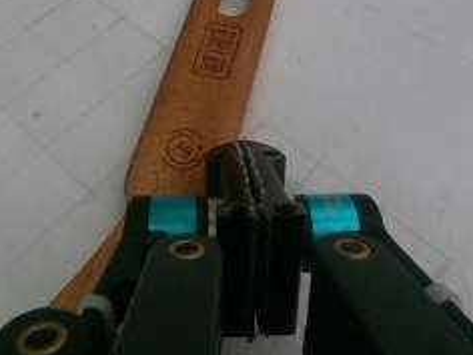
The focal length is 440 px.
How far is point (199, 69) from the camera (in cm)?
12.2
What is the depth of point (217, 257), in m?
0.064
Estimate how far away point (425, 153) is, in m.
0.119
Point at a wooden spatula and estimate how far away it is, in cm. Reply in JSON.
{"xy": [197, 111], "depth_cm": 10.5}
